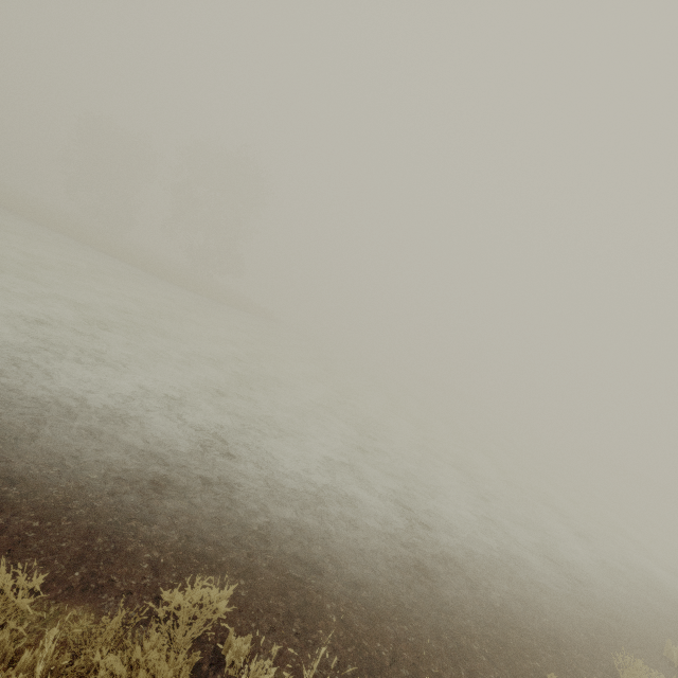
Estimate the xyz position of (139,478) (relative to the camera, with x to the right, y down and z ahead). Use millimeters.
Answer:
(-3166, 2209, 5375)

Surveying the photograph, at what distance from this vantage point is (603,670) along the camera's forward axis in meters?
6.06

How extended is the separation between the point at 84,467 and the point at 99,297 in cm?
1300

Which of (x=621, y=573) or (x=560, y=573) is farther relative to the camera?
(x=621, y=573)

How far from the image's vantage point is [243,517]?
560 cm

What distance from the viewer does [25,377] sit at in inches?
262

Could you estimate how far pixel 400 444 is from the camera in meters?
14.7

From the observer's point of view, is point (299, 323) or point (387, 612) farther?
point (299, 323)

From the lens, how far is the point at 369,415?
1722 centimetres

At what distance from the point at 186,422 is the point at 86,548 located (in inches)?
161

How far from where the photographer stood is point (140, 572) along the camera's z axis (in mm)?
3896

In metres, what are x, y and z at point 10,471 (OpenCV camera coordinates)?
(-4.26, 1.72, 4.39)

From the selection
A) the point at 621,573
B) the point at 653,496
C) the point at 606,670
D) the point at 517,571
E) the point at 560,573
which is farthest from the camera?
the point at 653,496

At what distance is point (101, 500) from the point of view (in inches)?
182

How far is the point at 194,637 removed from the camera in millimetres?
3502

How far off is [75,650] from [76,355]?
7613 mm

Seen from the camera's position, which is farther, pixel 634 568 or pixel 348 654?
pixel 634 568

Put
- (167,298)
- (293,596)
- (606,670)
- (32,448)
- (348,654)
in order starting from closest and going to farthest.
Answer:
(348,654)
(293,596)
(32,448)
(606,670)
(167,298)

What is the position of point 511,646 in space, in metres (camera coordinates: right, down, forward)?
(2.82, 5.04, 5.55)

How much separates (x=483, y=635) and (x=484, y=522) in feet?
17.4
